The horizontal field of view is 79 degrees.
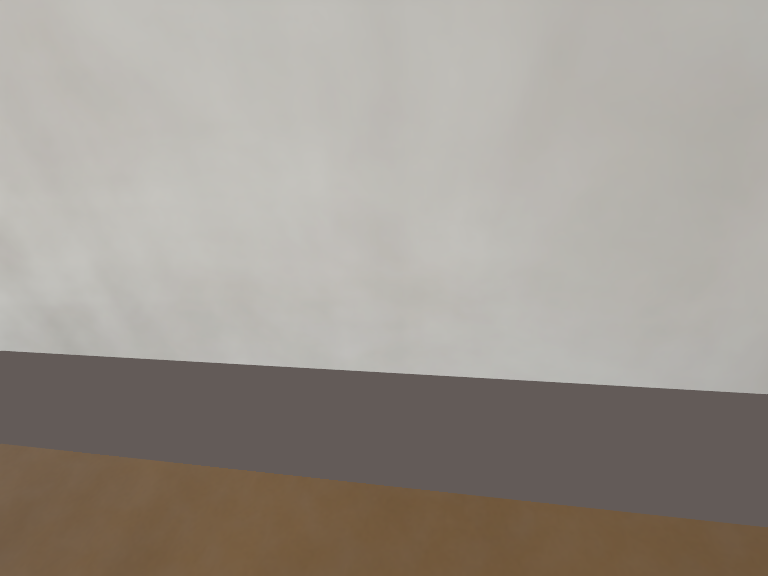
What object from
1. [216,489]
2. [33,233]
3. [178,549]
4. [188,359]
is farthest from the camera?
[188,359]

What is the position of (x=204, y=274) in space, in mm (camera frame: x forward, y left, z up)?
(724, 278, 21)

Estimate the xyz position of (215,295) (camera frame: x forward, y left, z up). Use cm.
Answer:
(74.8, 27.0, -1.2)

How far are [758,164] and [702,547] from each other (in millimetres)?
421

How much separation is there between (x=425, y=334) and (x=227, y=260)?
31.9 centimetres

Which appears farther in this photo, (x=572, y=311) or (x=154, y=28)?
(x=572, y=311)

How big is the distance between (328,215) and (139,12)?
30.0 centimetres

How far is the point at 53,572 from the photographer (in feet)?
1.910

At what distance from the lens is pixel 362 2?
18.19 inches

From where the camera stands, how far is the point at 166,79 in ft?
1.790

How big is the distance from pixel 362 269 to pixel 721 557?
53.5 cm

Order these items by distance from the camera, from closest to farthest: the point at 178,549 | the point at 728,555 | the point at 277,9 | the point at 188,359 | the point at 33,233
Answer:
the point at 277,9 < the point at 728,555 < the point at 178,549 < the point at 33,233 < the point at 188,359

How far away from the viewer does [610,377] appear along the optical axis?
70.3 cm

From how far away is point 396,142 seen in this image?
54.2cm

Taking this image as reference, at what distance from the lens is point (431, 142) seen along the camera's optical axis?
21.05 inches

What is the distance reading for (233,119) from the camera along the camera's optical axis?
22.08 inches

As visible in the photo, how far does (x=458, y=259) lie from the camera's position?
62.4cm

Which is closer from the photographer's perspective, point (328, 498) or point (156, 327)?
point (328, 498)

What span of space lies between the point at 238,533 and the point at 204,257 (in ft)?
1.259

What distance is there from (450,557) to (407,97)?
1.720 feet

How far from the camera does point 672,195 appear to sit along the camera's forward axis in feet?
1.713

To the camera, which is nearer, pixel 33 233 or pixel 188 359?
pixel 33 233

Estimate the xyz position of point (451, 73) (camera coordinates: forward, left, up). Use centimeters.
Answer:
(48.7, -7.0, 22.3)
